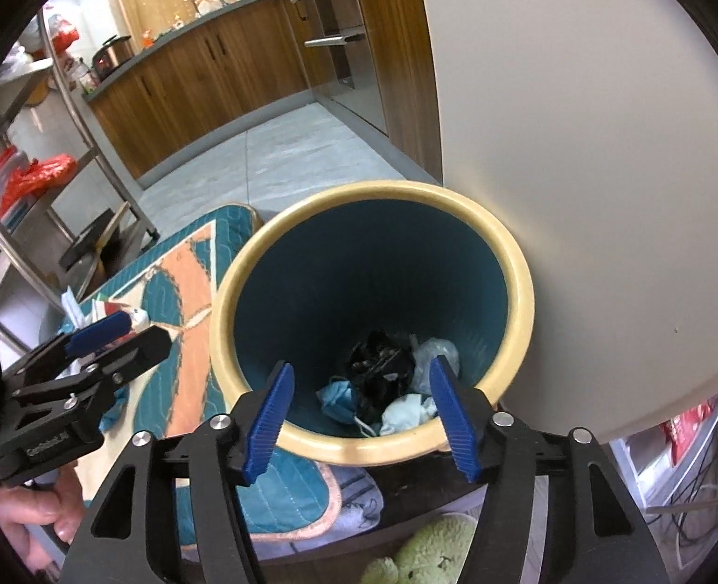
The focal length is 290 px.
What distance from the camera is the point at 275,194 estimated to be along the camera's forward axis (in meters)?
0.83

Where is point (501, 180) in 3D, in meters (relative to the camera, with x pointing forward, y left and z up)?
(0.193, -0.111, 0.087)

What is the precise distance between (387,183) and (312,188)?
0.58 m

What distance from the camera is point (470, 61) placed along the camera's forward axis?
14.4 centimetres

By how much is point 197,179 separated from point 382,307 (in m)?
1.23

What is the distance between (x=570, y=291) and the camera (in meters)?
0.16

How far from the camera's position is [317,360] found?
36.9 centimetres

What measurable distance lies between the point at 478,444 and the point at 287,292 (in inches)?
10.66

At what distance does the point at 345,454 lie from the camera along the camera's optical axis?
5.57 inches

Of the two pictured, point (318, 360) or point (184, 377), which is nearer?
point (184, 377)

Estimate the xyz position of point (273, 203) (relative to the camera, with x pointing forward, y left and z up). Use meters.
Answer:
(0.801, 0.254, 0.262)

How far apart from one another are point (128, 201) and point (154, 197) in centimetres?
58.5

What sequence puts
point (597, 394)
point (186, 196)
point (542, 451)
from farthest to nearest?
point (186, 196) > point (597, 394) > point (542, 451)

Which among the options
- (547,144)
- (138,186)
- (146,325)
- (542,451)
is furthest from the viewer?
(138,186)

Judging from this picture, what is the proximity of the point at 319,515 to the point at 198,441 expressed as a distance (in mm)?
167

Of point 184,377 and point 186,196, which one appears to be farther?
point 186,196

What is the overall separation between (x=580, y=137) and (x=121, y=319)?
317 millimetres

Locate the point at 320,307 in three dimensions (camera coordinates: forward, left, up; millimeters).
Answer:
(358, 48, -19)

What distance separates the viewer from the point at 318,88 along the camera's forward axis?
117.0cm

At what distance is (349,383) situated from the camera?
35.0 centimetres

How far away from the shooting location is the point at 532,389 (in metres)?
0.26

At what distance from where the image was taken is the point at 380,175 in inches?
30.01

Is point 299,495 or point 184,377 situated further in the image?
point 184,377
